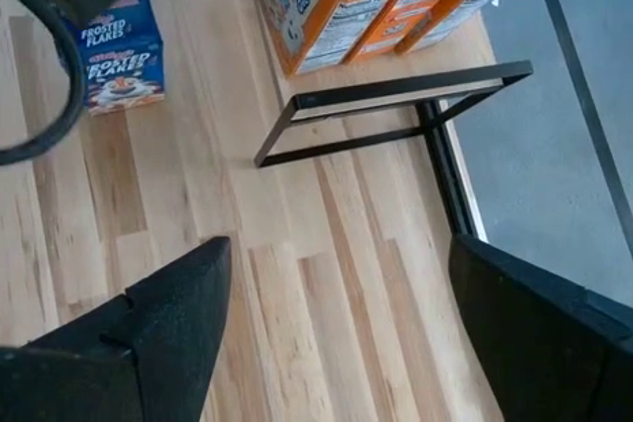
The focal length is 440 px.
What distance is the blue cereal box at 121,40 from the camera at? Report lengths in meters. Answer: 0.323 metres
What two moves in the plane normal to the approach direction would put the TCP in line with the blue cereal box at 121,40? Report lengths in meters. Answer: 0.145 metres to the left / 0.037 metres up
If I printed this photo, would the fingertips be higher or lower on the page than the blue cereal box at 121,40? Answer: lower
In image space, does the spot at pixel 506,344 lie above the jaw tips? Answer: no
